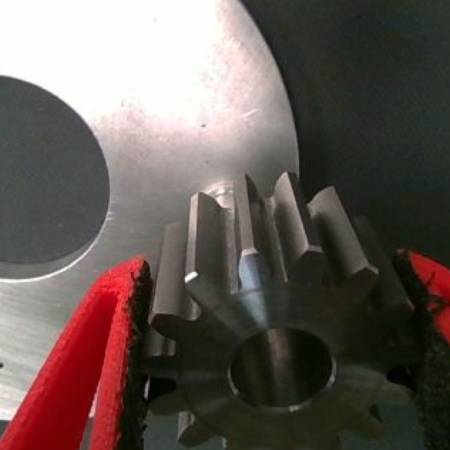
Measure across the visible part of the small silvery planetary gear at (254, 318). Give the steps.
True size ≈ 3.7 cm
Edge pixels: (151, 312), (407, 327)
Size in pixels = √((407 − 151)² + (327 − 312)²) = 256 px
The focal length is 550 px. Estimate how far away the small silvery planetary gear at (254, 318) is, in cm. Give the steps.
Depth = focal length × true size ÷ size in pixels = 550 × 3.7 ÷ 256 = 7.9 cm
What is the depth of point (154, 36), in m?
0.114
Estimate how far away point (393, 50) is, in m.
0.121
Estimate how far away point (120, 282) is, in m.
0.084
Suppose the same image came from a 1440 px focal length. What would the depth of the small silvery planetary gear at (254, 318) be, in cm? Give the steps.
Depth = focal length × true size ÷ size in pixels = 1440 × 3.7 ÷ 256 = 20.8 cm
